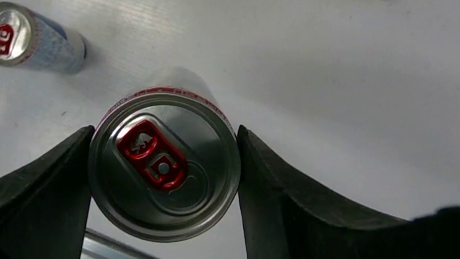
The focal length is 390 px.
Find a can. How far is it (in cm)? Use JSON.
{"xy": [164, 160], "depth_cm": 12.6}
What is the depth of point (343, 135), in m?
0.411
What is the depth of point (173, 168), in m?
0.126
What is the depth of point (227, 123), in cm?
12.9
